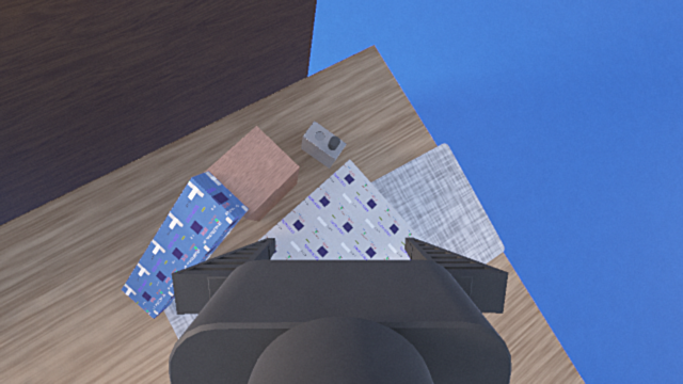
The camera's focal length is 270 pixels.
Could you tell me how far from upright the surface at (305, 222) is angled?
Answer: around 90 deg
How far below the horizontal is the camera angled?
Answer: around 77 deg
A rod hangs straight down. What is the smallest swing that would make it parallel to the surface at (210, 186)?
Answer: around 38 deg
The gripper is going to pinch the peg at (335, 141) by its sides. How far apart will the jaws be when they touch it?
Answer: around 0.6 inches
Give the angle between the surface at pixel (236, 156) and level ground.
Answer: around 0 deg
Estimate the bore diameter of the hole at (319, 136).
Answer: around 0.6 inches
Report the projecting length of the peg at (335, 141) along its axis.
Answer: around 0.9 inches
